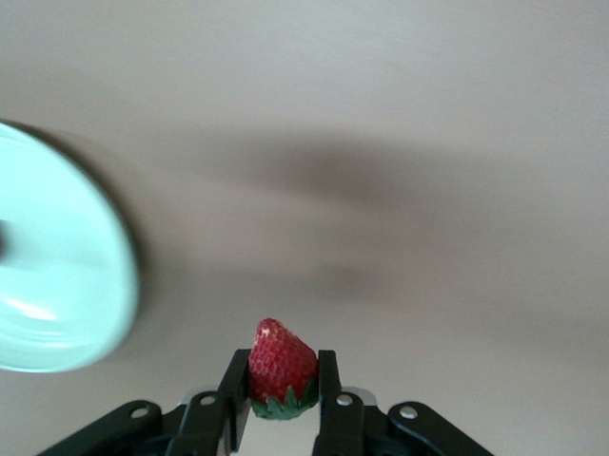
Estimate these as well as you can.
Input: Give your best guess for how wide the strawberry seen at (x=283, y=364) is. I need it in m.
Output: 0.027 metres
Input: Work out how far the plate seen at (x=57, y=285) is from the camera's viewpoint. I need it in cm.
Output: 28.4 centimetres
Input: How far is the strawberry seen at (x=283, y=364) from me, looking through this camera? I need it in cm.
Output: 13.8 centimetres
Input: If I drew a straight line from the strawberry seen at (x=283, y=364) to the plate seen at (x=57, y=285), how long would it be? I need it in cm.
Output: 23.6 centimetres
